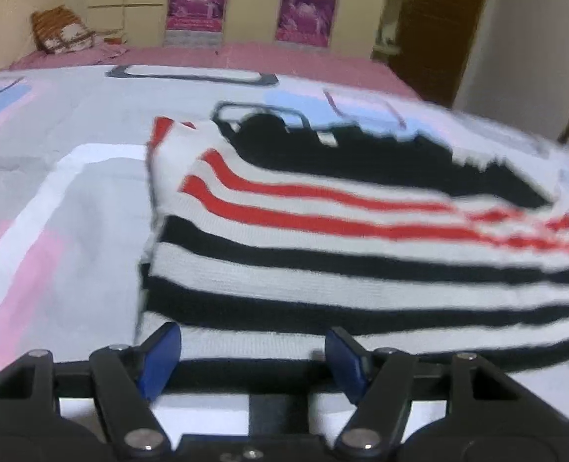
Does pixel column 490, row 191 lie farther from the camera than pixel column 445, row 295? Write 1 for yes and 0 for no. 1
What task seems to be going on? The gripper seems to be folding or handling a piece of striped fabric.
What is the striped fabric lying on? A light patterned sheet
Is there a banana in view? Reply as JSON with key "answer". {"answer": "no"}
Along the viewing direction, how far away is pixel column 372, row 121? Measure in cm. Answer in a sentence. Pixel column 372, row 121 sits 42.9 cm from the camera.
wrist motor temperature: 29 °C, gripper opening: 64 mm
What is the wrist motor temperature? The wrist motor temperature is 29 °C.
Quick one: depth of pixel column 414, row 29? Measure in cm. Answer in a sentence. The z-distance from the camera to pixel column 414, row 29 is 275.5 cm.
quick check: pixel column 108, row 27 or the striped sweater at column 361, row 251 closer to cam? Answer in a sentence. Of pixel column 108, row 27 and the striped sweater at column 361, row 251, the lower depth value goes to the striped sweater at column 361, row 251.
